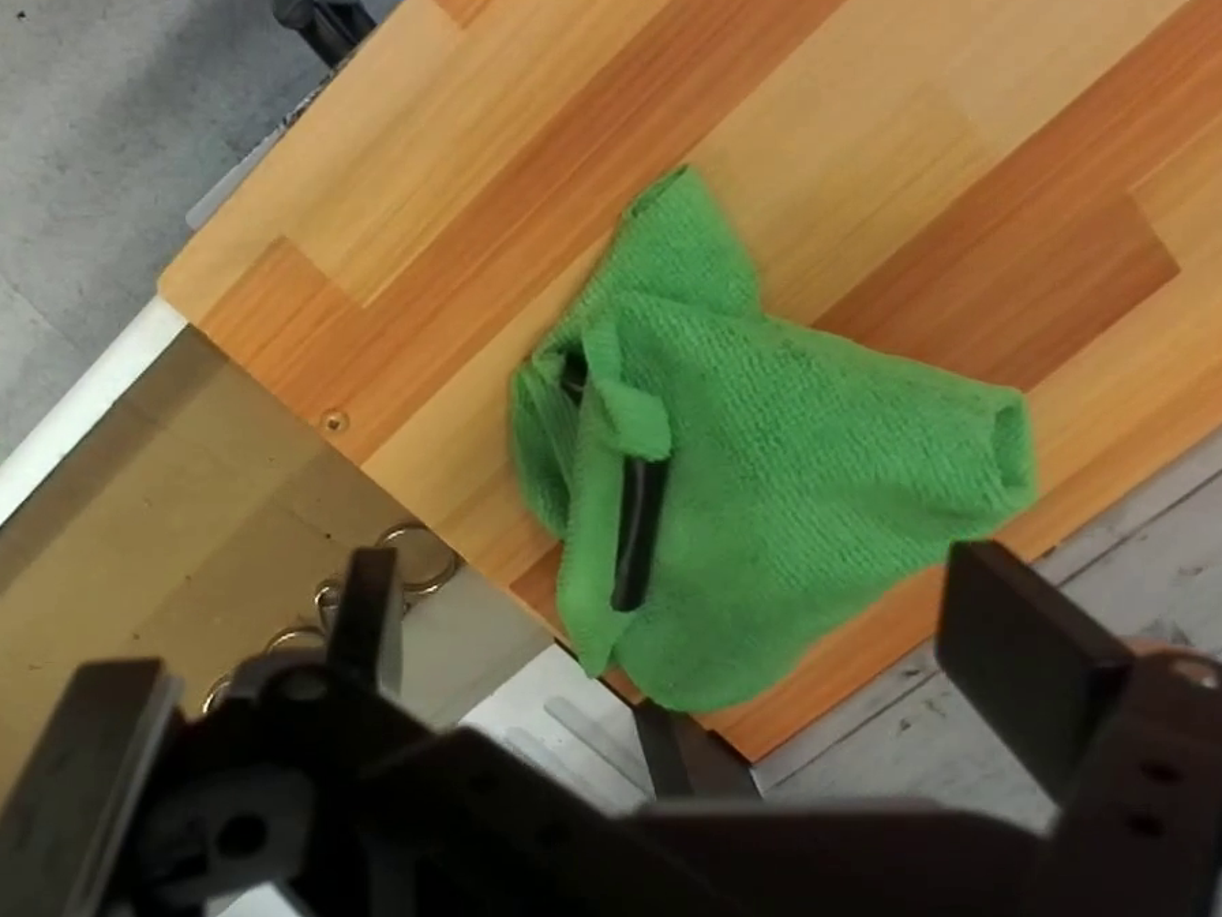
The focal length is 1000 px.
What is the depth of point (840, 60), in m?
0.238
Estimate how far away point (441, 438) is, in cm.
28.5
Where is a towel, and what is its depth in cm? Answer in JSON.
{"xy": [843, 455], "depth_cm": 23.0}
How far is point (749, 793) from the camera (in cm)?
32.7
